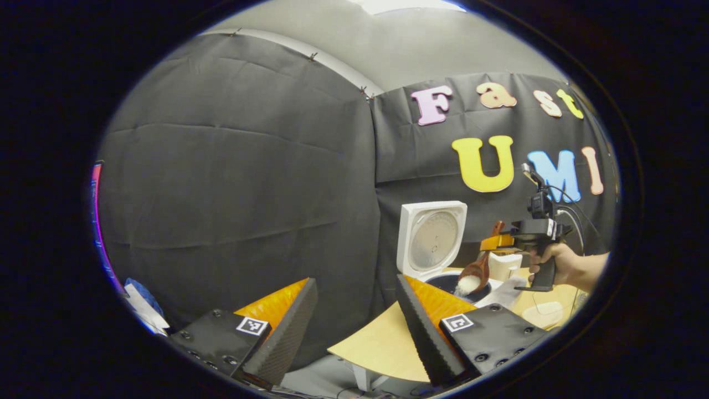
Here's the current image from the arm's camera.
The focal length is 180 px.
Locate the open rice cooker and estimate the distance from the camera (m). -> (443, 280), 0.504 m
quick check: point (223, 103) or point (361, 158) closer to cam? Tell me briefly. -> point (223, 103)
